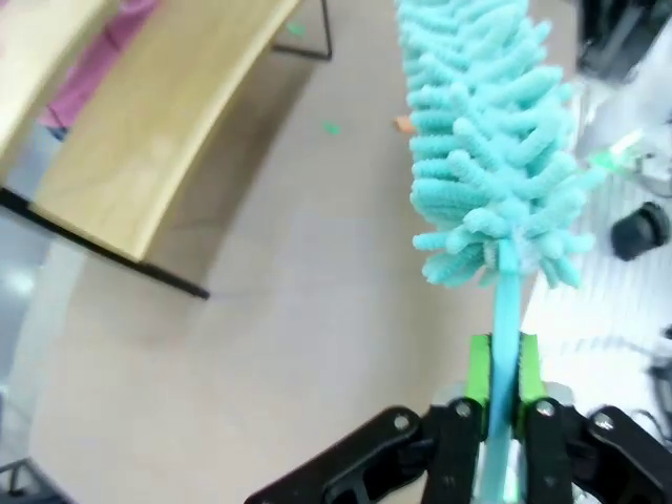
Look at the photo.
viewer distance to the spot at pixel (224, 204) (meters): 0.46
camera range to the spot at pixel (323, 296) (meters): 0.45
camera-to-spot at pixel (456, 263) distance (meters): 0.15
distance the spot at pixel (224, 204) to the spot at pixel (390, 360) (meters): 0.28
